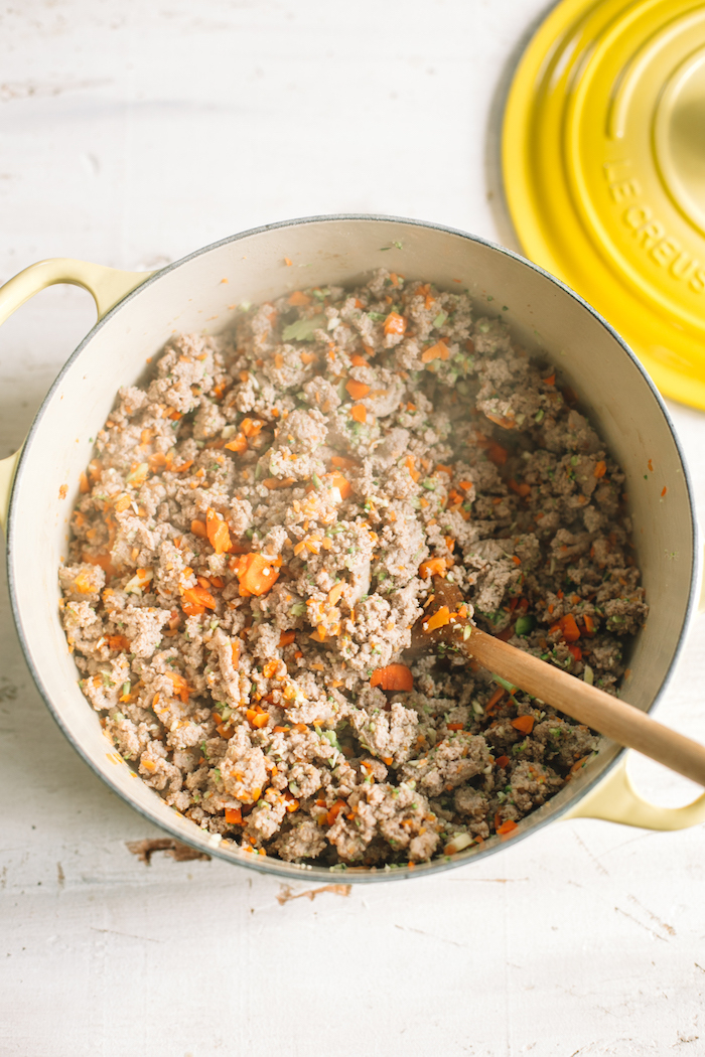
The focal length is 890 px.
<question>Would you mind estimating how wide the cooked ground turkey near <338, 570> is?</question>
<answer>Width-wise, the cooked ground turkey near <338, 570> comes in at 22.0 centimetres.</answer>
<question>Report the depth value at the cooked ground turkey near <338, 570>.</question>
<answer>The camera is separated from the cooked ground turkey near <338, 570> by 32.0 centimetres.</answer>
